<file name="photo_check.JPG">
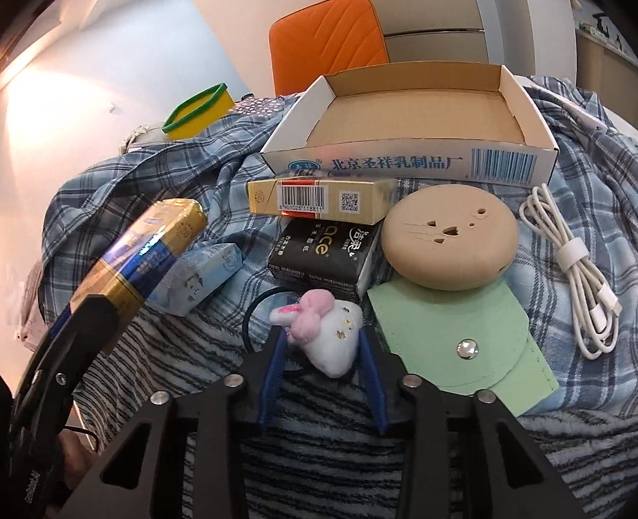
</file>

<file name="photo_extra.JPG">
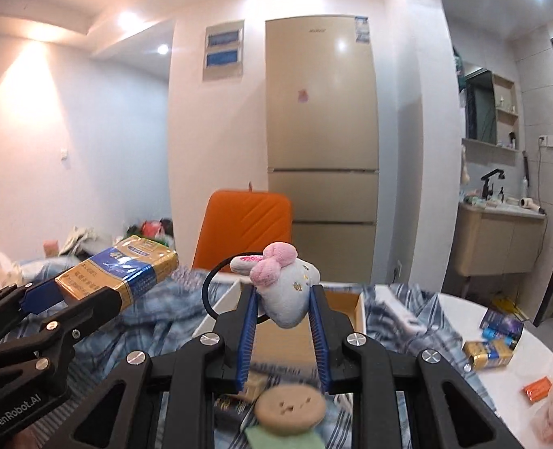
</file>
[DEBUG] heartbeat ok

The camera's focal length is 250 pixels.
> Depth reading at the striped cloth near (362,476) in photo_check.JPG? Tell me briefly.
That's 7.5 cm.
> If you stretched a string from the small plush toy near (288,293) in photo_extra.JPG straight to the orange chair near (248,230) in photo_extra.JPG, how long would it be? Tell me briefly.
It's about 69.0 cm.
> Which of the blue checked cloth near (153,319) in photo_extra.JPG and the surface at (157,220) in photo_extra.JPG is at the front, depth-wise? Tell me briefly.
It's the blue checked cloth near (153,319) in photo_extra.JPG.
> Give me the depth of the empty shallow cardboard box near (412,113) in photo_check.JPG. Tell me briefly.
The depth is 22.5 cm.
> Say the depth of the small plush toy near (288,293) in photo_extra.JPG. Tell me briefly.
Roughly 10.5 cm.
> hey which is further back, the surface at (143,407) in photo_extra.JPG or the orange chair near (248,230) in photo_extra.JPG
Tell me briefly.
My answer is the orange chair near (248,230) in photo_extra.JPG.
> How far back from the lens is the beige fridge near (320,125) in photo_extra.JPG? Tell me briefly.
105.2 cm.
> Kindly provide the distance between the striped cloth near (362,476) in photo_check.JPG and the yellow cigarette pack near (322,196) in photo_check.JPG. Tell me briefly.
Straight line: 14.0 cm.
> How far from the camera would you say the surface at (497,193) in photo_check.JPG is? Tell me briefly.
Roughly 14.4 cm from the viewpoint.
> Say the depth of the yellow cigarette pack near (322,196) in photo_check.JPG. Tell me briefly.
It's 13.8 cm away.
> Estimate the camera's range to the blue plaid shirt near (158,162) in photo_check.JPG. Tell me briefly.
The camera is 23.9 cm from the blue plaid shirt near (158,162) in photo_check.JPG.
